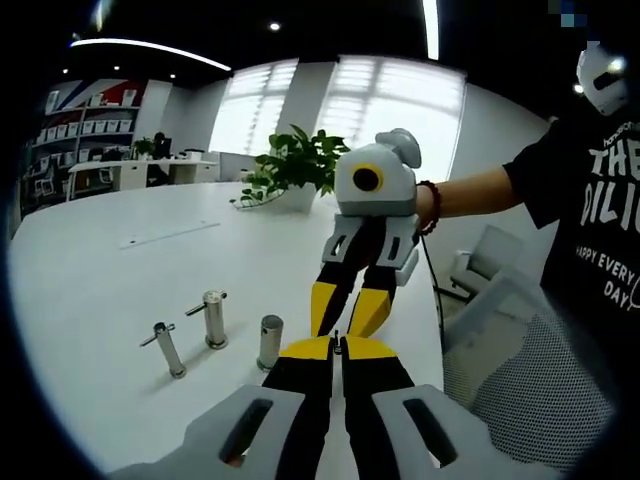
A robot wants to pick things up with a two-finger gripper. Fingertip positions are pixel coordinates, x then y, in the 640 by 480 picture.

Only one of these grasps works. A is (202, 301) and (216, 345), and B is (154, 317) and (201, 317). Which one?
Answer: A

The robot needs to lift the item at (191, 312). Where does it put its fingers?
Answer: [[188, 320], [237, 318]]

